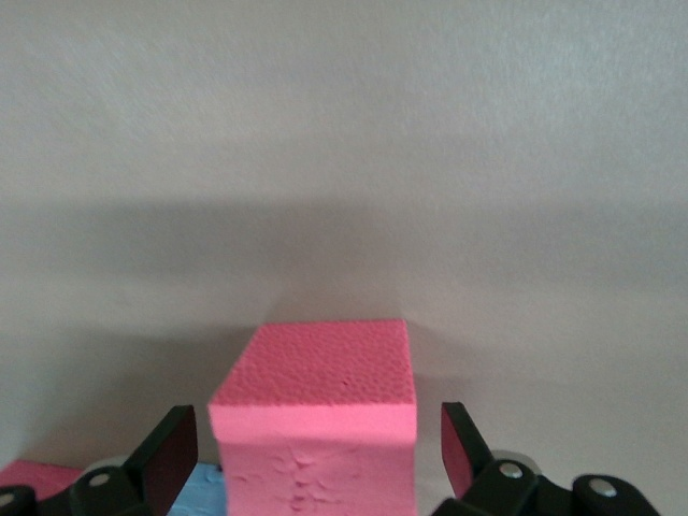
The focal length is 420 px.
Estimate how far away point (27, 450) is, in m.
0.20
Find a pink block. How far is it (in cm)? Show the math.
Pixel: (314, 407)
Opposite edges: (211, 418), (415, 418)
Apparent size = 415 - 211 = 204 px
True size ≈ 5.7 cm
Depth = focal length · true size / apparent size = 420 · 5.7 / 204 = 11.7 cm
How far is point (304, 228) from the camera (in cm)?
16.4
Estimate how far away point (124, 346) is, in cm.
18.3
